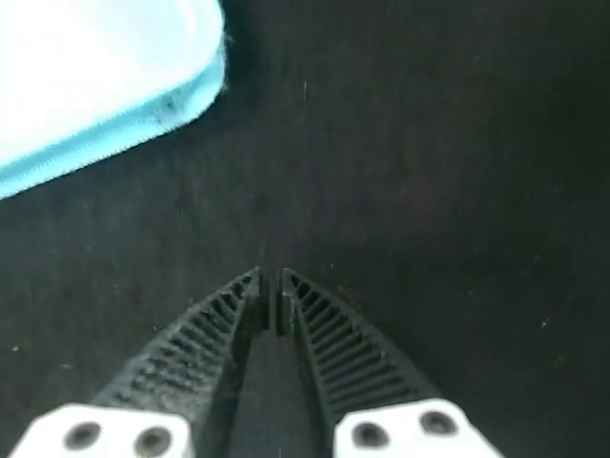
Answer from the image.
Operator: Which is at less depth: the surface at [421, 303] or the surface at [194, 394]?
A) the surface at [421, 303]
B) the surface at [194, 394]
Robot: B) the surface at [194, 394]
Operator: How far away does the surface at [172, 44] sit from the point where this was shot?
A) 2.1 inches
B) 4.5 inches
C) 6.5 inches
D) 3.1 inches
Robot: C) 6.5 inches
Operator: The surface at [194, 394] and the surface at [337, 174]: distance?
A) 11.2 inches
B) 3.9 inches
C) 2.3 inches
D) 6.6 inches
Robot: B) 3.9 inches
